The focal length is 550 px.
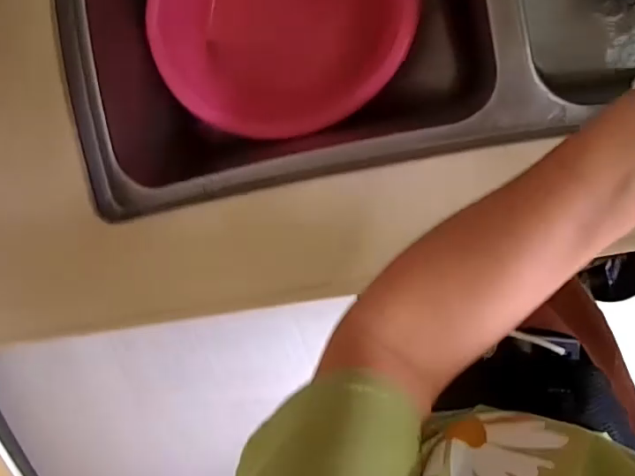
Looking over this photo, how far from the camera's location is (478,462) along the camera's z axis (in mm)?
241

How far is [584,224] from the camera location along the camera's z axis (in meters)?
0.229

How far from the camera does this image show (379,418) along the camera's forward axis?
23.0 centimetres

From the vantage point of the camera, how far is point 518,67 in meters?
0.399

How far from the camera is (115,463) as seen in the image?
1756 millimetres

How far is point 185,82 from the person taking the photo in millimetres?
567
